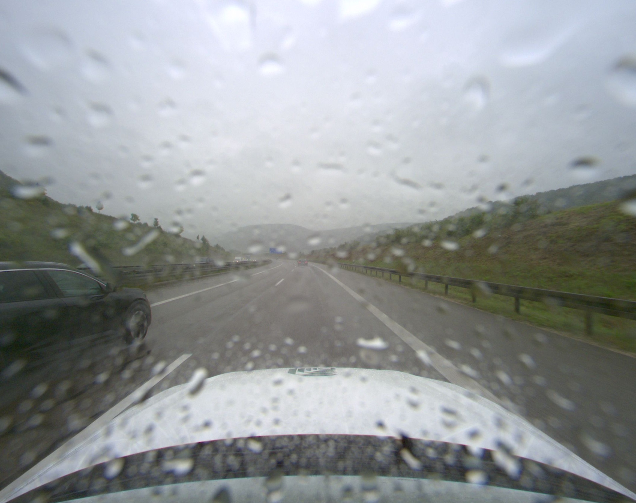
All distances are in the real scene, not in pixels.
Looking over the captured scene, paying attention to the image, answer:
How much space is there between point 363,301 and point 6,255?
42562 millimetres

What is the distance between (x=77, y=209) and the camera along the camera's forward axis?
6960cm

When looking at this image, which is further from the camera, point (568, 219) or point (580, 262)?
point (568, 219)

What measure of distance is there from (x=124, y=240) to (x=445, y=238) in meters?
62.3

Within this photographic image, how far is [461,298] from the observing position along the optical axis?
1088 centimetres

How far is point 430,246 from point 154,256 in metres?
60.2

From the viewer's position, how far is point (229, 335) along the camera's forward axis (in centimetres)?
570

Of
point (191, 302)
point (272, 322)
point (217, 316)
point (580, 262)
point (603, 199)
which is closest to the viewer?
point (272, 322)

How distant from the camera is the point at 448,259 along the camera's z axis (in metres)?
21.8

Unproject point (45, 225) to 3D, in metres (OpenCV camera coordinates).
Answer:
(-47.39, -4.43, 48.97)

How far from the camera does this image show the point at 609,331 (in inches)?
239

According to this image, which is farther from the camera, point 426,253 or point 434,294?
point 426,253

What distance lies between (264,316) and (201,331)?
1935mm

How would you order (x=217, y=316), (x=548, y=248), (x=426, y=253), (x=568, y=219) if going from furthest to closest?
(x=426, y=253) → (x=568, y=219) → (x=548, y=248) → (x=217, y=316)

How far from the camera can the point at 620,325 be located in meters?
7.09

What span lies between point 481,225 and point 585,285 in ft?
51.9

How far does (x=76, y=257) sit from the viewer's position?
41875mm

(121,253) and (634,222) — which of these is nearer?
(634,222)

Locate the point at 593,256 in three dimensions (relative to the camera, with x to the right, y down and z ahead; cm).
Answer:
(1045, 18, 1144)

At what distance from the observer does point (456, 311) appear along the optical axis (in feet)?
26.1

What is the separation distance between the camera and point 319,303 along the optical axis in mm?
10072

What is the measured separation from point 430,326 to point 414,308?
7.04 feet

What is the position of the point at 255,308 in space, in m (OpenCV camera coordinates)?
(-1.96, 1.74, 8.92)
